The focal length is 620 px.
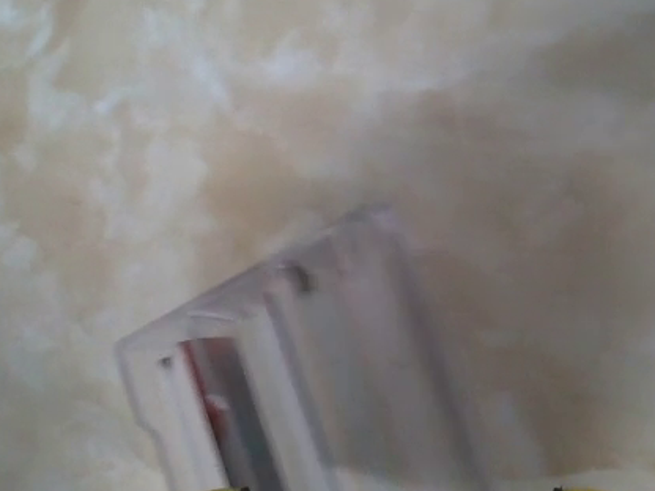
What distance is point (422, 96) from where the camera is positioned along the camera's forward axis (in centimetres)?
18.2

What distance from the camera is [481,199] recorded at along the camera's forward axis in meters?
0.173

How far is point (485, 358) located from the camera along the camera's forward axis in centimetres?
17.1

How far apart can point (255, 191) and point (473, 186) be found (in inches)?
2.96

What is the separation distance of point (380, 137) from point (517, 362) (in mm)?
78

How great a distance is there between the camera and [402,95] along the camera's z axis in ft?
0.608

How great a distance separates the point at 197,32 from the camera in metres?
0.225

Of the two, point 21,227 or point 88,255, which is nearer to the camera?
point 88,255

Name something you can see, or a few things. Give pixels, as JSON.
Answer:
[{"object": "clear box", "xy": [351, 389]}]

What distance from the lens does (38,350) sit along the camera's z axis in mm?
267

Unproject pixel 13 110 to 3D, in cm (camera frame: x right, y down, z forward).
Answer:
(-12.9, -5.5, 27.5)

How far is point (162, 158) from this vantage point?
0.764ft

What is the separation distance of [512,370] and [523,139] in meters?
0.064

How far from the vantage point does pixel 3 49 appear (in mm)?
277

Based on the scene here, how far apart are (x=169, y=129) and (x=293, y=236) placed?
6.5 centimetres

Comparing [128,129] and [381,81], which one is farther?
[128,129]

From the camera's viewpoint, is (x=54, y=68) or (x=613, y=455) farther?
(x=54, y=68)

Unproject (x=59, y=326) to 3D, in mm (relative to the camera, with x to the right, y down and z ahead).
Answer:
(-107, 33, 261)
